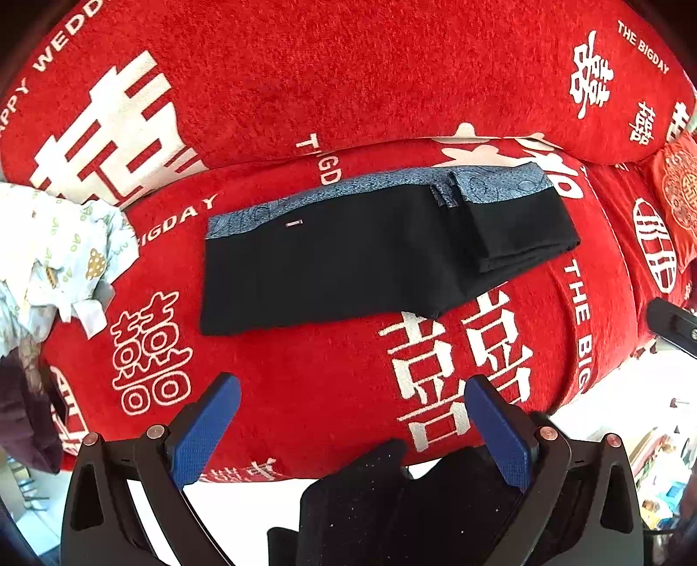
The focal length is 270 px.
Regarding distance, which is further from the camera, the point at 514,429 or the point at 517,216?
the point at 517,216

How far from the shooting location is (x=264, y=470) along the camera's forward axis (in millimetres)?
325

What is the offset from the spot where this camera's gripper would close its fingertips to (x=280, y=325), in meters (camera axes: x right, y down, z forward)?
(-0.080, 0.005, 0.192)

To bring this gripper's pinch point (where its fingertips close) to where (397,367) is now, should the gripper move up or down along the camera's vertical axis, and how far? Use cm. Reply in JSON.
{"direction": "down", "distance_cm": 5.6}

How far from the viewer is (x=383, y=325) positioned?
0.33 m

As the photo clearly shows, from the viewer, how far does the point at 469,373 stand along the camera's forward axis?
0.31 meters

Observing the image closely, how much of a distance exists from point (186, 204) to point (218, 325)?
23.4 centimetres

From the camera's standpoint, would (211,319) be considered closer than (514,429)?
No

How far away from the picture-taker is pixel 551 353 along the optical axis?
311 millimetres

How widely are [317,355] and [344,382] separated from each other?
0.05 metres

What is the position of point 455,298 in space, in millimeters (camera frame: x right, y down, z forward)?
(133, 5, 308)

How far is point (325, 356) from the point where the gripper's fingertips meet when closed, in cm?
20.4

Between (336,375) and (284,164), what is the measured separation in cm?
33.9

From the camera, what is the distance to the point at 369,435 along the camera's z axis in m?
0.31

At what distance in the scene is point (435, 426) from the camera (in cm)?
30.7

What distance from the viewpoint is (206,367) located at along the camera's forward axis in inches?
13.26

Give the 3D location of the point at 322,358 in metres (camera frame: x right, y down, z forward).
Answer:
(-0.029, 0.081, 0.329)

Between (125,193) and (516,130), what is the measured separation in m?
0.73

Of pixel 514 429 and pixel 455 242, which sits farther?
pixel 455 242

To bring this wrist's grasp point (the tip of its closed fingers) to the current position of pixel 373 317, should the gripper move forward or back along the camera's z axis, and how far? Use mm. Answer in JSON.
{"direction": "forward", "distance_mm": 197}

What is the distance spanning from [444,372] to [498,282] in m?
0.14

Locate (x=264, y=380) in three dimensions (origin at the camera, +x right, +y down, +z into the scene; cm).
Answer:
(-10.8, 11.6, 33.6)

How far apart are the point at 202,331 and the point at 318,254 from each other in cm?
19.0

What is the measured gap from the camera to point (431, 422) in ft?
1.01

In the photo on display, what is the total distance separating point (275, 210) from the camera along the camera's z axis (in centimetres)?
36.5
